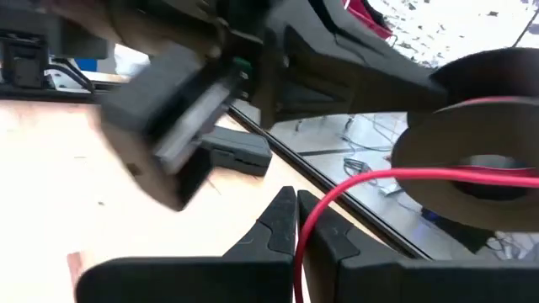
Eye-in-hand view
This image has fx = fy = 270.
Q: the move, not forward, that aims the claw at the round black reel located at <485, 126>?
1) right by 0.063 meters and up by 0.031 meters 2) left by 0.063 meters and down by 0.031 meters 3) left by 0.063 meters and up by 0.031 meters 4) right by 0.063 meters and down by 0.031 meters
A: 1)
